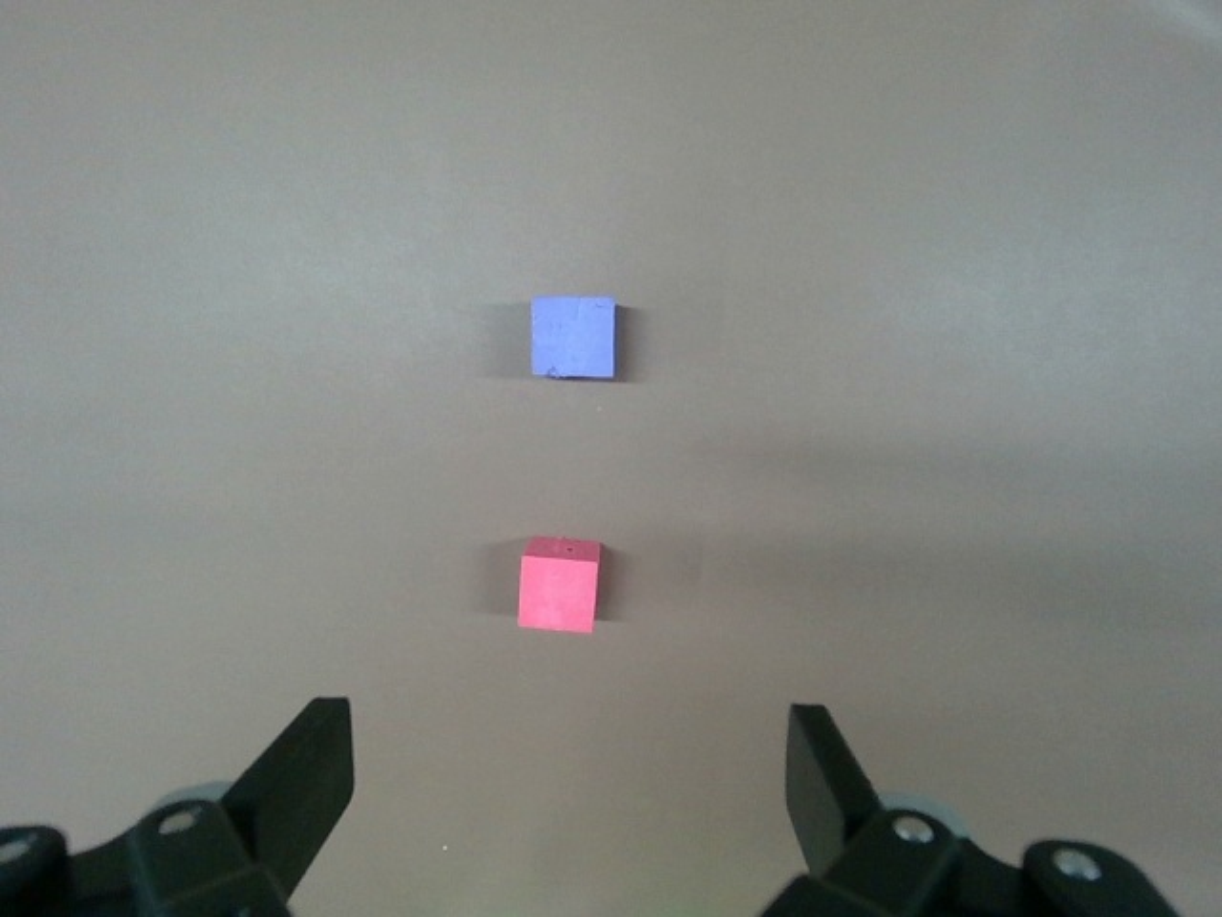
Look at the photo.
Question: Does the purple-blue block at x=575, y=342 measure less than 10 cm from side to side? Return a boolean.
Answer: true

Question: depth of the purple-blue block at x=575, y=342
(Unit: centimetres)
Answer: 55.2

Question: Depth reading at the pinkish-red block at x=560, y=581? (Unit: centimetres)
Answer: 58.1

